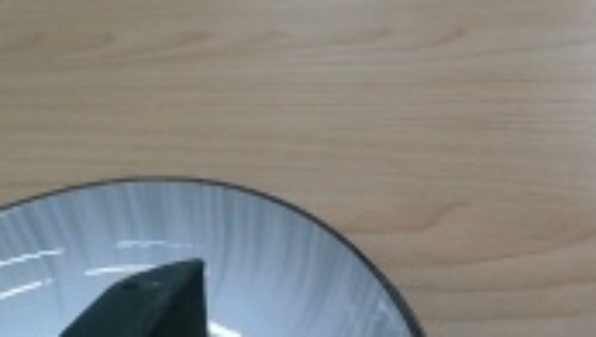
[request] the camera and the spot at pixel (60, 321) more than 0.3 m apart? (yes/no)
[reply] no
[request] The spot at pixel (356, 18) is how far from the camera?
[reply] 0.34 m
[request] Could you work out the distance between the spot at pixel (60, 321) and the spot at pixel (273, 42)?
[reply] 0.17 m
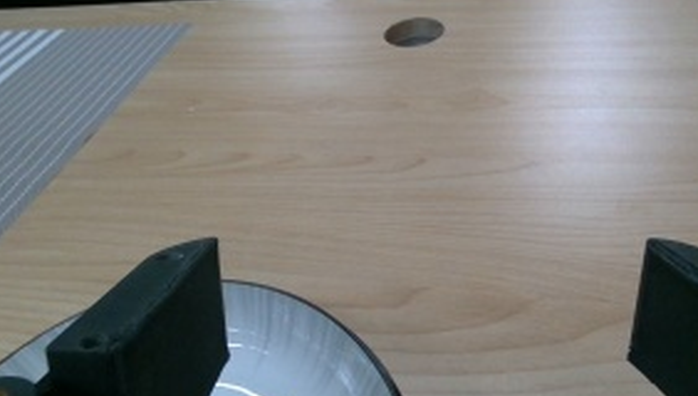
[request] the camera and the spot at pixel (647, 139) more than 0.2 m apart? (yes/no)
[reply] yes
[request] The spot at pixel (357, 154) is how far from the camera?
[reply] 0.34 m
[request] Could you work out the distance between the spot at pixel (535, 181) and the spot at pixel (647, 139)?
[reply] 0.07 m
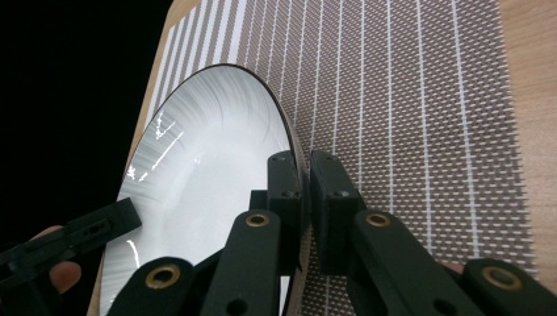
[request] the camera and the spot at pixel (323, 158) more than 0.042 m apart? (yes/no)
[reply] yes
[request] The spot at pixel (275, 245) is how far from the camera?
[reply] 0.06 m
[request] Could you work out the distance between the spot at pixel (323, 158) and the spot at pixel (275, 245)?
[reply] 0.04 m
